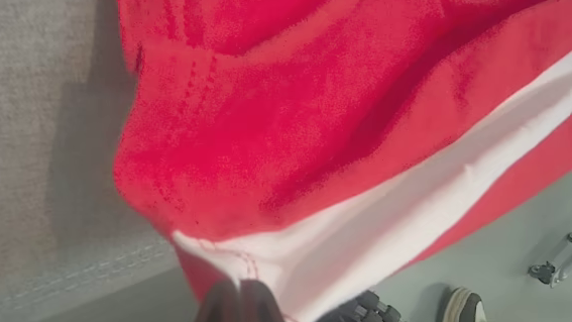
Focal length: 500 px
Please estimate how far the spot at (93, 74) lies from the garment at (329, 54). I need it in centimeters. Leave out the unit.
9.0

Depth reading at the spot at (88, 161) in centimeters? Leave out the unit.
14.4

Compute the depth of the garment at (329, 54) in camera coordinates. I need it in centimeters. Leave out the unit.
19.3

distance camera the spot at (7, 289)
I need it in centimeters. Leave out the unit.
13.6

